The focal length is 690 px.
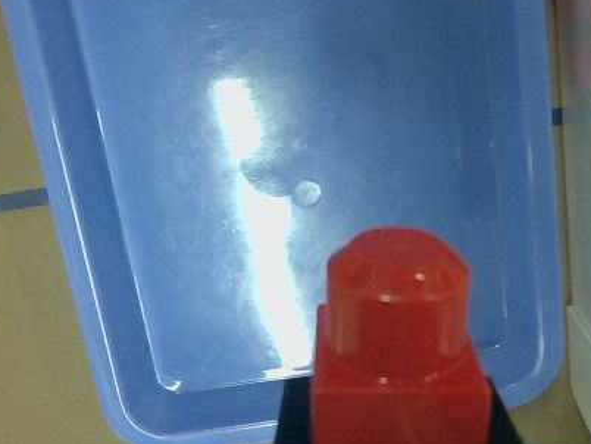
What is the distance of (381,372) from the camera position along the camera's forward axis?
4.90 inches

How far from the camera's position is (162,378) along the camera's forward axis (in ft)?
1.504

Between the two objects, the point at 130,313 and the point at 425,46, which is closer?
the point at 425,46

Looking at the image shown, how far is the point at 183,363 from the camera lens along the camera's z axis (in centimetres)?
45.7

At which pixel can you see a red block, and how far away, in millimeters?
(399,369), 124 millimeters

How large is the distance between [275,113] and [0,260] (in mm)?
192

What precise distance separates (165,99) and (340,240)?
0.134m

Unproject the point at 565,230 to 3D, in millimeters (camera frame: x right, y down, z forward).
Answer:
(165, 5, 411)

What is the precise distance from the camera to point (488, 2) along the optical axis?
35.9 centimetres

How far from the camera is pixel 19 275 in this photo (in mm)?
438

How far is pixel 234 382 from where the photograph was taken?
1.504 ft

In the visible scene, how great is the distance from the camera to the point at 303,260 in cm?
43.1

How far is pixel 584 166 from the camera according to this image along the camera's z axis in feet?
1.235

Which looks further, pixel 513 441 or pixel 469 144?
pixel 469 144

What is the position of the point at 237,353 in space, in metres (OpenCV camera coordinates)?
(-0.037, 0.084, 0.453)

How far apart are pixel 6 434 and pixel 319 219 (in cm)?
25.7

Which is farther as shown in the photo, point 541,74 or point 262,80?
point 262,80

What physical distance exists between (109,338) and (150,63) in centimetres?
16.2
